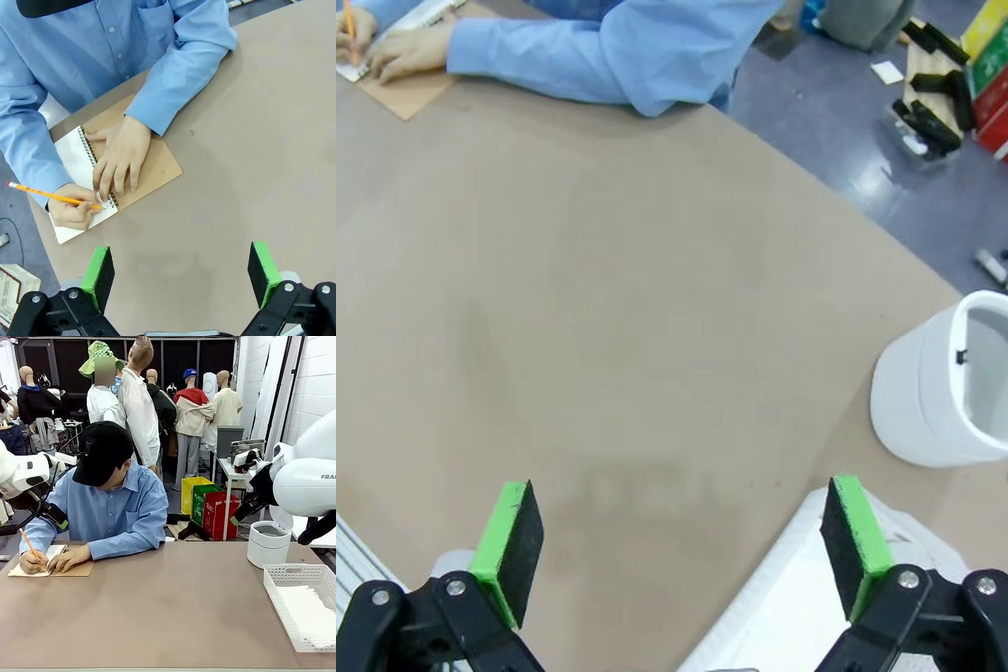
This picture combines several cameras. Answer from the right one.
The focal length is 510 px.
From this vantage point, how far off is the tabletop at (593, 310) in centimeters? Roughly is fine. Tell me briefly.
The camera sees the tabletop at (593, 310) at a depth of 48 centimeters.
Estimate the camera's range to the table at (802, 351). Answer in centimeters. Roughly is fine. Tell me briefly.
The range from the camera to the table at (802, 351) is 48 centimeters.
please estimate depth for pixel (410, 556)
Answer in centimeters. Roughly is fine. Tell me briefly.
Pixel (410, 556) is at a depth of 39 centimeters.
